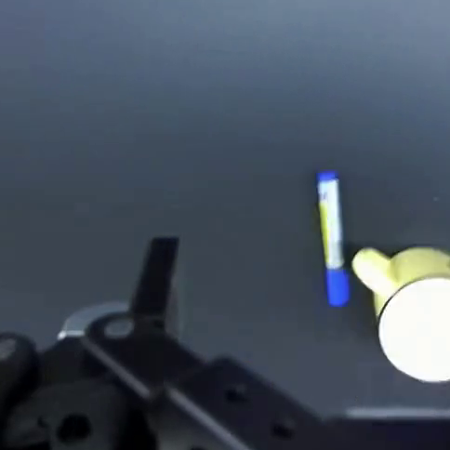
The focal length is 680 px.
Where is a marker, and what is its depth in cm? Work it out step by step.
Position in the image: (326, 178)
Edge pixels: (327, 172), (339, 306)
Size in the image = √((339 − 327)² + (306 − 172)²) = 135 px
True size ≈ 12.8 cm
Depth = focal length × true size ÷ size in the image = 680 × 12.8 ÷ 135 = 64.5 cm
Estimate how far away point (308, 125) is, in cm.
61.0
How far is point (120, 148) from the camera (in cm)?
63.2
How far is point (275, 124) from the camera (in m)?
0.613
